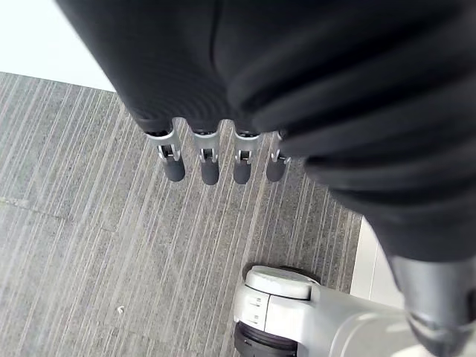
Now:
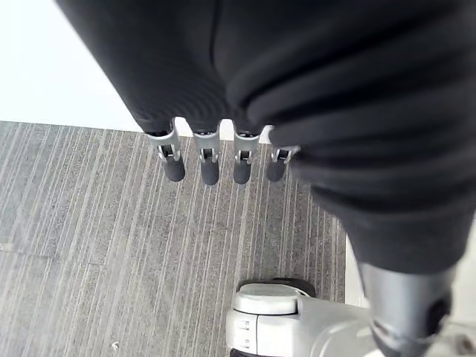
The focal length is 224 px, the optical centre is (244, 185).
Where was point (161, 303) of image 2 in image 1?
[168, 275]
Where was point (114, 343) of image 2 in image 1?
[120, 308]
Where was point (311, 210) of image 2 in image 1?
[327, 201]
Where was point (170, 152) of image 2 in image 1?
on the gripper
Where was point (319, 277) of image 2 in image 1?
[327, 268]
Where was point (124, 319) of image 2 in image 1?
[131, 285]
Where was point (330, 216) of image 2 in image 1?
[346, 210]
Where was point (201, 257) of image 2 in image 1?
[211, 235]
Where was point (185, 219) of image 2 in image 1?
[199, 195]
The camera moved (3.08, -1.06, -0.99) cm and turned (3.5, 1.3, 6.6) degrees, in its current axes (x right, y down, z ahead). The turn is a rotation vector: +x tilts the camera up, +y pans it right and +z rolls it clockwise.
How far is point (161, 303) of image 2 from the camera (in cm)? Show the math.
Match in image 1: (168, 275)
Lens distortion: small
Corrected for the turn = (168, 275) rotated by (-3.5, -1.3, -6.6) degrees = (172, 301)
Disparity in x = 172 - 161 = 11 px
Pixels from centre = 172 - 244 = -72 px
Depth = (focal length * move right - pixels from centre * move ahead) / disparity = (224 * 3.08 - (-72) * (-0.99)) / 11 = (689.92 - 71.28) / 11 = 618.64 / 11 = 56.2 cm
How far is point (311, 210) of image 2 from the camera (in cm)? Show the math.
Match in image 1: (327, 201)
Lens distortion: small
Corrected for the turn = (327, 201) rotated by (-3.5, -1.3, -6.6) degrees = (324, 205)
Disparity in x = 324 - 311 = 13 px
Pixels from centre = 324 - 244 = 80 px
Depth = (focal length * move right - pixels from centre * move ahead) / disparity = (224 * 3.08 - 80 * (-0.99)) / 13 = (689.92 - (-79.2)) / 13 = 769.12 / 13 = 59.2 cm
